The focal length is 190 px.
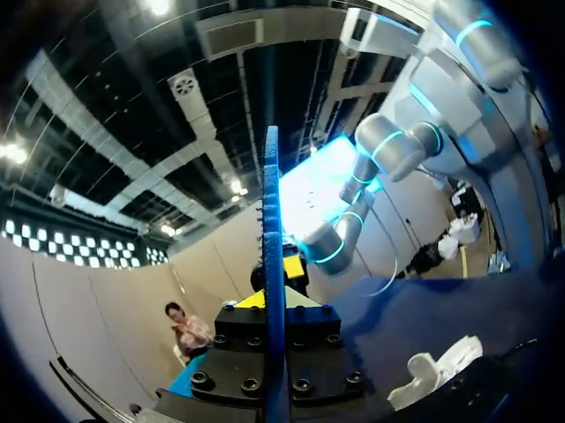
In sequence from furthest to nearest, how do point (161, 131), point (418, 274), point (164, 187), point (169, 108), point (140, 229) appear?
point (140, 229)
point (164, 187)
point (161, 131)
point (169, 108)
point (418, 274)

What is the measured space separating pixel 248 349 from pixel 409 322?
54.2 cm

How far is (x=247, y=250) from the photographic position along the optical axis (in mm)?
2354

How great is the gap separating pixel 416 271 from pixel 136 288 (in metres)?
3.62

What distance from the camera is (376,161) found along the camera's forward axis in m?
0.43

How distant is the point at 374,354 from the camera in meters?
0.34

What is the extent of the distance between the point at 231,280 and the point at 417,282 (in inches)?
87.62

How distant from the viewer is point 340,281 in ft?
6.88

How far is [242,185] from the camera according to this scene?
6.62m

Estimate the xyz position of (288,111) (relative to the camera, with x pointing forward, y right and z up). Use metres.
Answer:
(4.873, 0.221, 3.080)

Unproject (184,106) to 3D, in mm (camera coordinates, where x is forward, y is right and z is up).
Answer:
(3282, -2166, 2493)

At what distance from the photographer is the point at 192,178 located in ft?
17.04

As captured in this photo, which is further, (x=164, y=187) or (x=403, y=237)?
(x=164, y=187)

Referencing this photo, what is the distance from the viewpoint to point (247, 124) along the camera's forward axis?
4.72 metres

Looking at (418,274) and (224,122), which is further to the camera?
(224,122)

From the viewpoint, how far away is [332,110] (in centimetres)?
543.3

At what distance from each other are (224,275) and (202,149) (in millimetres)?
3626

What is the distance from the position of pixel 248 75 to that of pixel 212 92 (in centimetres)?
96.1

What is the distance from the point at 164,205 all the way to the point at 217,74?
4.45 meters

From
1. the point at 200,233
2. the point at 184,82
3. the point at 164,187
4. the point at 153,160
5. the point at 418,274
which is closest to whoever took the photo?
the point at 418,274

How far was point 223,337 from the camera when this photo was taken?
0.224 ft

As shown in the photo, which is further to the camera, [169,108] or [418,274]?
[169,108]

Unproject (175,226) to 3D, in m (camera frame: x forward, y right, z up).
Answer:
(6.403, -4.073, -0.381)
